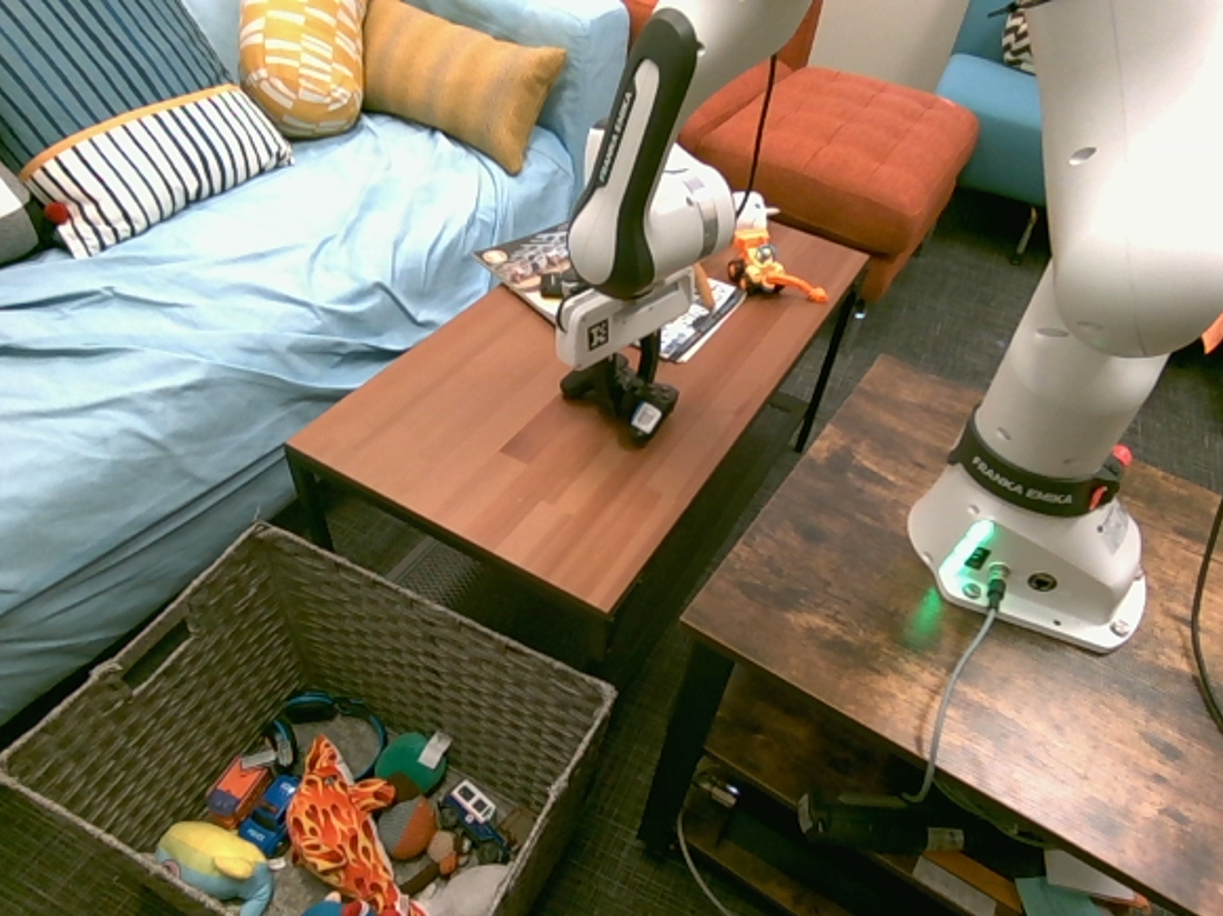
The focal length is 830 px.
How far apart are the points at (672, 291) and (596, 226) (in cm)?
25.0
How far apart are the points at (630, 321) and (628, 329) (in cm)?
1.0
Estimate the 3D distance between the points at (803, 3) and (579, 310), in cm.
36.9
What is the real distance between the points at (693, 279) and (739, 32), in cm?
37.4
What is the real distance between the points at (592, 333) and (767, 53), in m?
0.348
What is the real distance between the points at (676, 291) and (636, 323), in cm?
6.9
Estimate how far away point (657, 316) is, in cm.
99.2
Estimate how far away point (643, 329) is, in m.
0.984
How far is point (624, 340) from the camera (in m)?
0.970
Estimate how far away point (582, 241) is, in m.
0.781
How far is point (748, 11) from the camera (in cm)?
62.3
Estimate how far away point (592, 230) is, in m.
0.763
